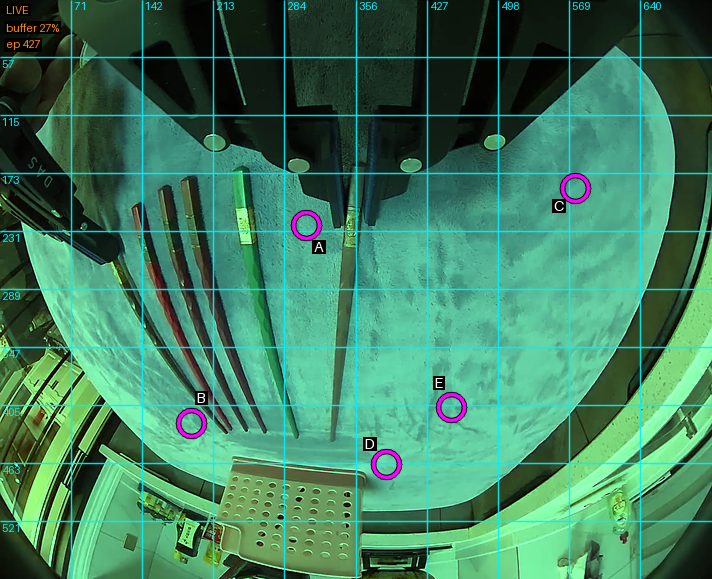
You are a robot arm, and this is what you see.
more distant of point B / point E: point B
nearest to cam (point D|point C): point C
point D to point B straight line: 24 cm
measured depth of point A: 13 cm
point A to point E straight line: 18 cm
